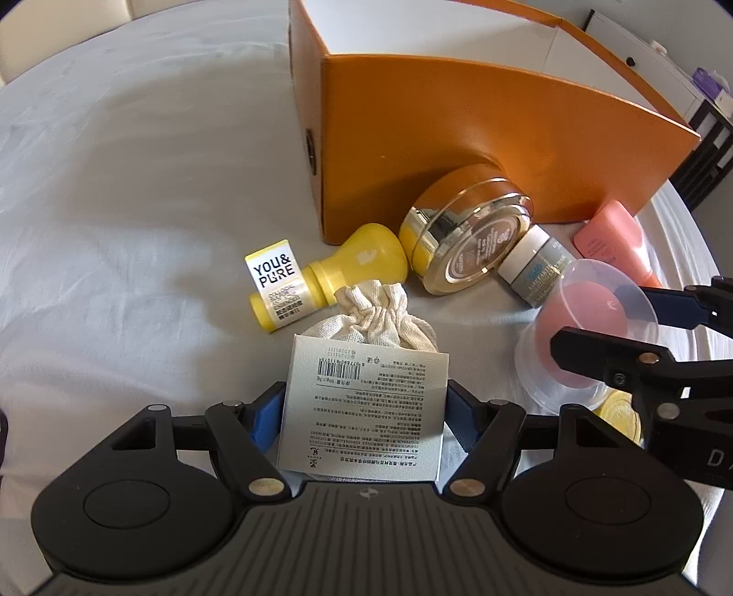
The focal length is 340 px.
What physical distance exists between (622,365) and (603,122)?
0.448 feet

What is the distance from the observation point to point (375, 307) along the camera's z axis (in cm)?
14.4

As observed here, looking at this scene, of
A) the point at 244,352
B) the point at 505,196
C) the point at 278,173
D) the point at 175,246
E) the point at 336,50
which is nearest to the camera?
the point at 505,196

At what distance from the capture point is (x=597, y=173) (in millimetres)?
178

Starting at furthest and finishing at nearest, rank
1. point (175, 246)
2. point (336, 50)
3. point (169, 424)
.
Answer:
point (336, 50) > point (175, 246) > point (169, 424)

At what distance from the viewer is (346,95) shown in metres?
0.11

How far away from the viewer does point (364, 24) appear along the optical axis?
0.24 meters

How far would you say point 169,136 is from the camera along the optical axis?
234mm

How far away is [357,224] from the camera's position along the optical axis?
0.603 feet

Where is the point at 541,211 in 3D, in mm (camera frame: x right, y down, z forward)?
(121, -66, 210)

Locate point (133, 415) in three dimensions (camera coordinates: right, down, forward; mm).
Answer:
(-122, 57, 142)

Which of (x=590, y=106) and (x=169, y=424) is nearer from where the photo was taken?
(x=169, y=424)

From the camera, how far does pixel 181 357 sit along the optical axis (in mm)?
160

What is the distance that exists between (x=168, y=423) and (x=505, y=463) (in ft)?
0.28

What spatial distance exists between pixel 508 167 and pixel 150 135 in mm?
292

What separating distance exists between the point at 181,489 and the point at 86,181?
0.964 ft

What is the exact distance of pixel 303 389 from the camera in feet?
0.42

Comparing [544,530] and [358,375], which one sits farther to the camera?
[358,375]

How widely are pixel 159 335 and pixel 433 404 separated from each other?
0.479 feet

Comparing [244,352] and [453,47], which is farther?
[453,47]

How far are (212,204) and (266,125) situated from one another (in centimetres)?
9.2

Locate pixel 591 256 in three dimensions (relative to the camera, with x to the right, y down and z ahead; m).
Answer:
(0.167, -0.037, 0.214)

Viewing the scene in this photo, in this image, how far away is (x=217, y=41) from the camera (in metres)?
0.34
